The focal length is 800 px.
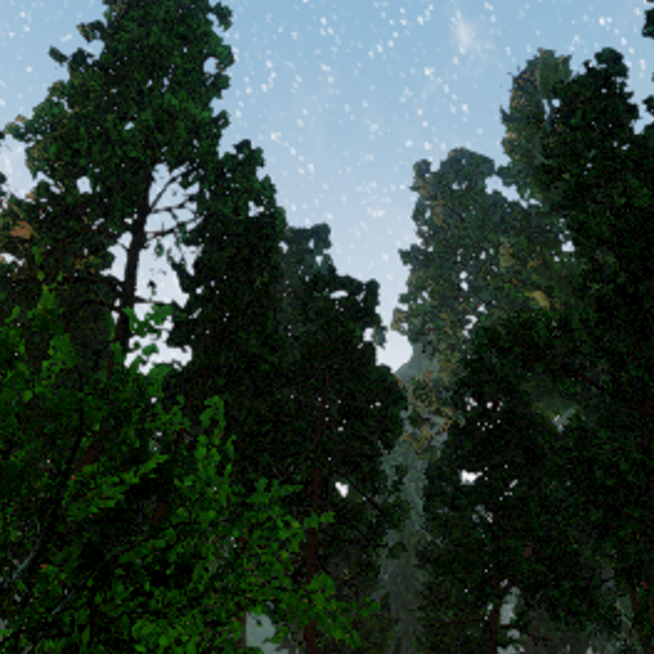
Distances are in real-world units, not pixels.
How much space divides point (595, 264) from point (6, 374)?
103ft

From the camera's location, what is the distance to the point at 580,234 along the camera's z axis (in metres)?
37.0

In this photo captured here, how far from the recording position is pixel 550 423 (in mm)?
66023

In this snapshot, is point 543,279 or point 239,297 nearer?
point 239,297

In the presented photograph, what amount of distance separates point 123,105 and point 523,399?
3014 cm

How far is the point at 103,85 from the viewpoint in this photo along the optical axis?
48.7 m

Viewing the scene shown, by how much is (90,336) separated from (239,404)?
2304 cm

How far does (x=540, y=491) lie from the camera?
41222 millimetres

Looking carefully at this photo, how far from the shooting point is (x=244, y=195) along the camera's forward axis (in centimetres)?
4490

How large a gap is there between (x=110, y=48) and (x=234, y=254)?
2105cm

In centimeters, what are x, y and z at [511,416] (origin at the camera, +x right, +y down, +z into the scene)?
(909, 403, 4254)

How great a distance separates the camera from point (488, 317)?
259ft

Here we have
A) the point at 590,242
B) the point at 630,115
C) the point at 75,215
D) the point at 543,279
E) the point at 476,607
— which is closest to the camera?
the point at 590,242

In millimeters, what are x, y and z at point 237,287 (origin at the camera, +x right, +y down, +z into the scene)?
(-4816, -2311, 42718)

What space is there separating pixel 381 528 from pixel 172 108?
85.3ft

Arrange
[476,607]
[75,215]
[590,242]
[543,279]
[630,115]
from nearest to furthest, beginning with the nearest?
[590,242], [476,607], [630,115], [75,215], [543,279]

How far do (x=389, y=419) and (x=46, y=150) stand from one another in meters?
23.7

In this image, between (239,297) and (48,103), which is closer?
(239,297)

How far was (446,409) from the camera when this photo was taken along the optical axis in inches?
2898

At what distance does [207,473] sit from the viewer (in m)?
7.13

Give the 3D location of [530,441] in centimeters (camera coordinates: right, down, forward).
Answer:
(964, 501, 4103)

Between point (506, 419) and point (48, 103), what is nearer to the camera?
point (506, 419)

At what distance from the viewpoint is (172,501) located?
67.3 feet
